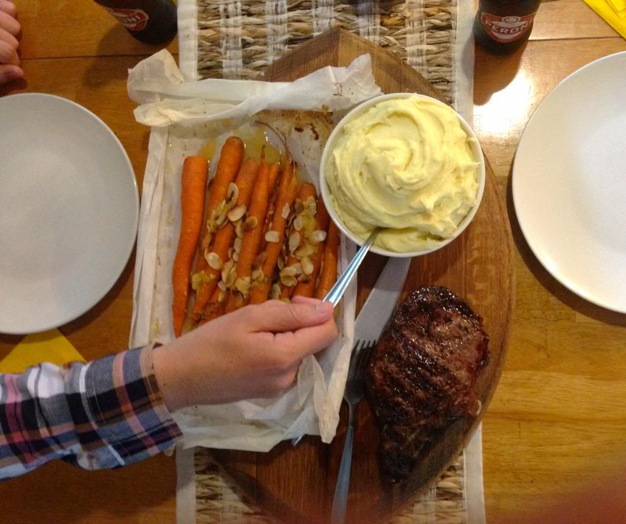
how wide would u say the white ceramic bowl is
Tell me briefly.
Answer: Something like 15.9cm.
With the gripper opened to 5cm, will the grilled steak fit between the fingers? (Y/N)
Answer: N
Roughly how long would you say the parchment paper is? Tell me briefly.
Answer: Around 39.8cm, longest side.
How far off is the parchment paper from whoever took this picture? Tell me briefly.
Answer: The depth is 73.0cm.
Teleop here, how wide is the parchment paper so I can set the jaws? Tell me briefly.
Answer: Somewhere near 22.8cm.
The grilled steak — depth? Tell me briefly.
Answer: About 64.4cm from the camera.
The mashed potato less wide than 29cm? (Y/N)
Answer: Y
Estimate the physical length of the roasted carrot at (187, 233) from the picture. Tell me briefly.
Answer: Approximately 19.5cm.
